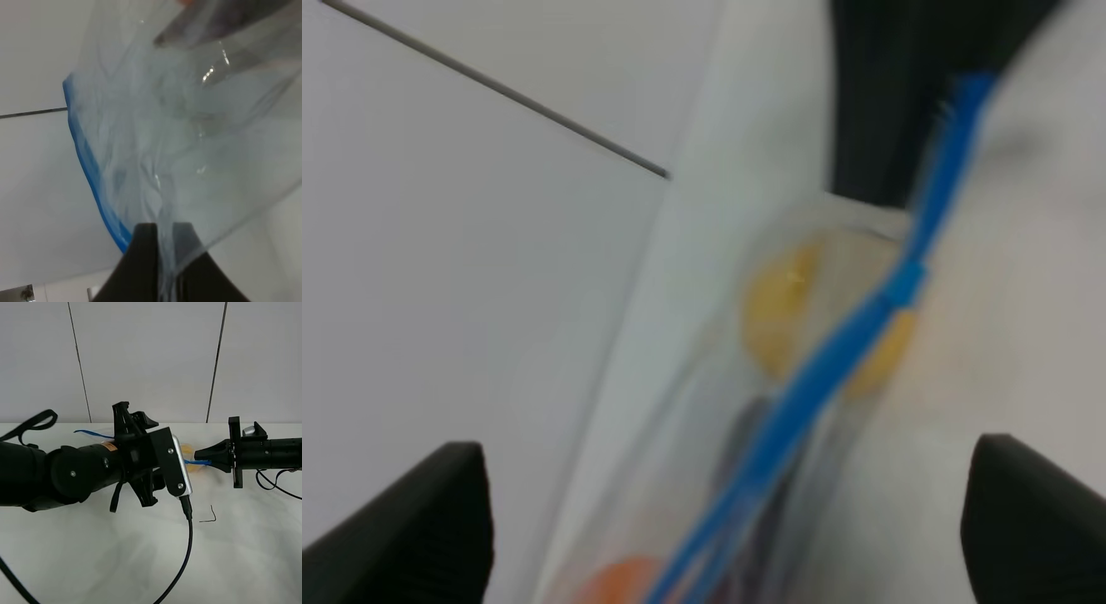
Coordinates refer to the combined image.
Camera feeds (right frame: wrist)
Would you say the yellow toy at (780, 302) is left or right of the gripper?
Right.
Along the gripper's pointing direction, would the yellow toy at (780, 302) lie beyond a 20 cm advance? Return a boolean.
True
